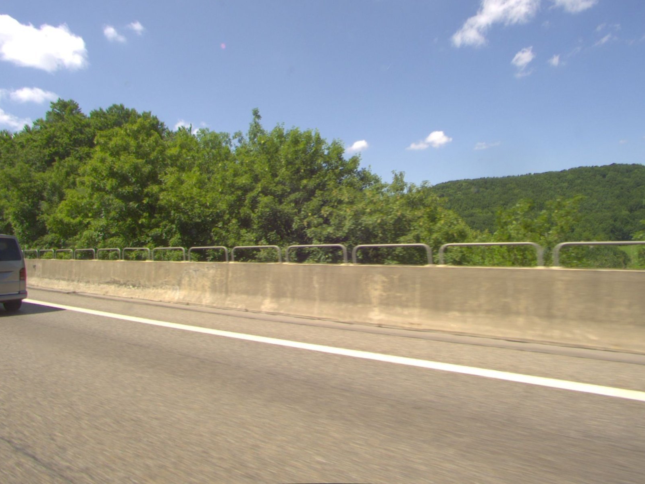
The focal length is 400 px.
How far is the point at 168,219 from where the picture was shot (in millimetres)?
21912

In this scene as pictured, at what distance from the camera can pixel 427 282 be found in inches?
292

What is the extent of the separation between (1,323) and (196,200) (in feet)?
45.2

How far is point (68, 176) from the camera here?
4214cm

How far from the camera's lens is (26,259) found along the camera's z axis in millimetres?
9871

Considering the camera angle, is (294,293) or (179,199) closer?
(294,293)

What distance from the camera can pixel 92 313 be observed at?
953cm

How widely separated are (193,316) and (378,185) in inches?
621

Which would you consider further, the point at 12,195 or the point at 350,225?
the point at 12,195

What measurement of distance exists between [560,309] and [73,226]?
31.7 meters

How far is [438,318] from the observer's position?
718 cm

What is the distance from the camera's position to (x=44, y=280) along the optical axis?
1740 centimetres

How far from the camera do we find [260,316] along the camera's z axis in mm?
9055

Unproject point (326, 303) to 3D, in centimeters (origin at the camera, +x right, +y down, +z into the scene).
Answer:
(9, 130, 862)

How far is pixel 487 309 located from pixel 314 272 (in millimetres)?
3701

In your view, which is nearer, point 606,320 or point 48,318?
point 606,320

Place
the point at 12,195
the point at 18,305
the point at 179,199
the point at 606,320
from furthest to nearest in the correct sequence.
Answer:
the point at 12,195 → the point at 179,199 → the point at 18,305 → the point at 606,320

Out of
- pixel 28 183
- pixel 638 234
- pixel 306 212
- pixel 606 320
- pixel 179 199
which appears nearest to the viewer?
pixel 606 320

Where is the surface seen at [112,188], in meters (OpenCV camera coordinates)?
(-11.21, -2.75, 21.31)

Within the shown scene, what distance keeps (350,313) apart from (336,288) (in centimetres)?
66

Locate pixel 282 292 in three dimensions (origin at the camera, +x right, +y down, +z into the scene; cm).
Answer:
(-94, 115, 936)

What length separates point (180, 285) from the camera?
38.1 feet

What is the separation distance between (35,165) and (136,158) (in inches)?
1330
